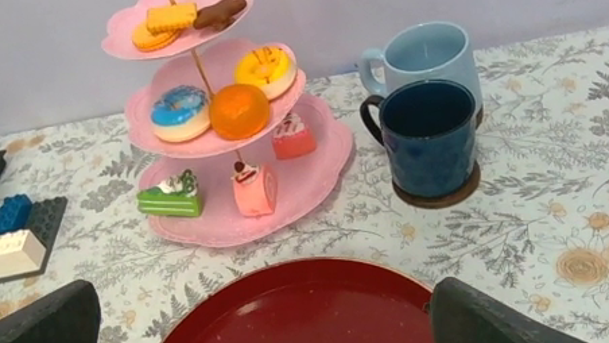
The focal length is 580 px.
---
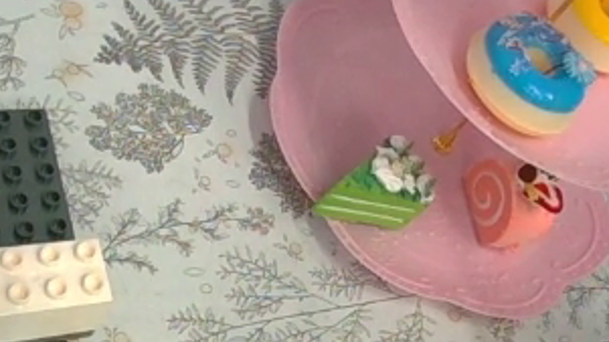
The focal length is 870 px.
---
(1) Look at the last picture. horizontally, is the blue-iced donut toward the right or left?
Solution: right
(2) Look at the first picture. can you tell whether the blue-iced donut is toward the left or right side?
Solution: left
